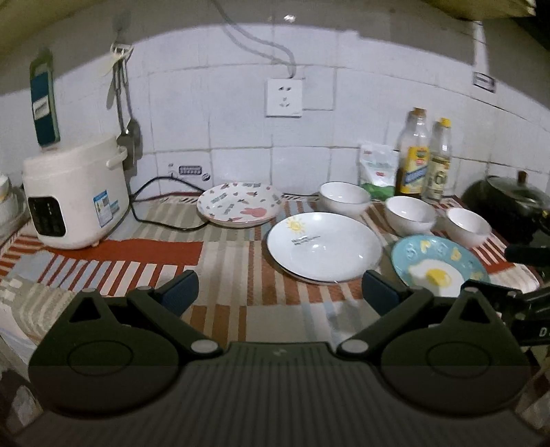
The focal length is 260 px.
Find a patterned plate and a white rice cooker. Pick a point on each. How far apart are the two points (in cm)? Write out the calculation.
Patterned plate: pixel (235, 204), depth ≈ 61.2 cm
White rice cooker: pixel (75, 185), depth ≈ 36.6 cm
Gap in the image plane ≈ 27.7 cm
Depth gap = 61.2 - 36.6 = 24.6 cm
Straight-line distance = sqrt(gap in the image plane^2 + depth gap^2) = sqrt(27.7^2 + 24.6^2) = 37.0 cm
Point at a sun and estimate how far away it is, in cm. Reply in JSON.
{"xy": [295, 224], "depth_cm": 50.8}
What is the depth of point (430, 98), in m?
0.569
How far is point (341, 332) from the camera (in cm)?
30.8
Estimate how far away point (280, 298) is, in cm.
36.5
